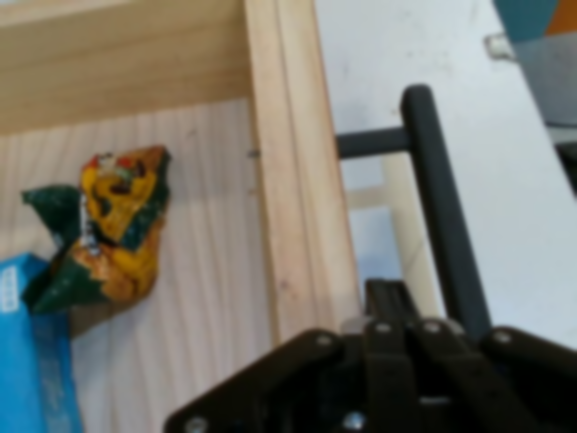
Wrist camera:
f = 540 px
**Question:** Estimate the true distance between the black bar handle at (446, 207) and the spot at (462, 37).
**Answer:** Around 6 inches, point to point.

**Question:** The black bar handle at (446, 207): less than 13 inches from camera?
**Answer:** yep

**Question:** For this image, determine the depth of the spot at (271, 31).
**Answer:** That's 9 inches.

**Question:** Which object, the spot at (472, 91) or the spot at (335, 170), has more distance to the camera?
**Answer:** the spot at (472, 91)

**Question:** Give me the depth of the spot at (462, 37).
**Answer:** About 14 inches.

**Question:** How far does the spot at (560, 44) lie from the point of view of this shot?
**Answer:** I'd estimate 38 inches.

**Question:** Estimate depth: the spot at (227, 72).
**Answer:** Looks like 12 inches.

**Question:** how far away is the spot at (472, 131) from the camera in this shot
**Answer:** The depth is 13 inches.

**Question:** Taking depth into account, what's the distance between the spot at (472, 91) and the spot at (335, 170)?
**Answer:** roughly 7 inches

